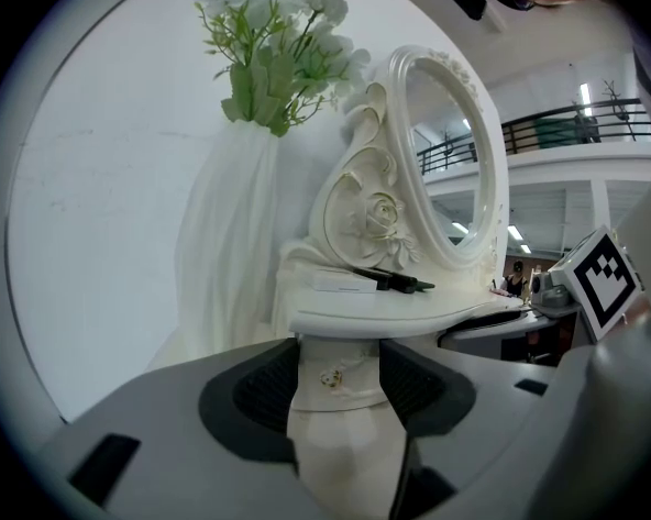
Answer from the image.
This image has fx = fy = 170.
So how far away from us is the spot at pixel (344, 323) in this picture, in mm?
Around 89 millimeters.
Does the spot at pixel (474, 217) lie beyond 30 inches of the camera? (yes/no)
no
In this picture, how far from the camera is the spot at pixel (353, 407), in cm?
Somewhere near 9.9 centimeters.
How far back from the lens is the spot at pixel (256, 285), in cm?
The spot at pixel (256, 285) sits about 11.6 centimeters away.
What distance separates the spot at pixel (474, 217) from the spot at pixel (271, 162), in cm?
That's roughly 61.5 centimeters.
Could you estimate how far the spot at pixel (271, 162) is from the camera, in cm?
Looks like 11.2 centimeters.
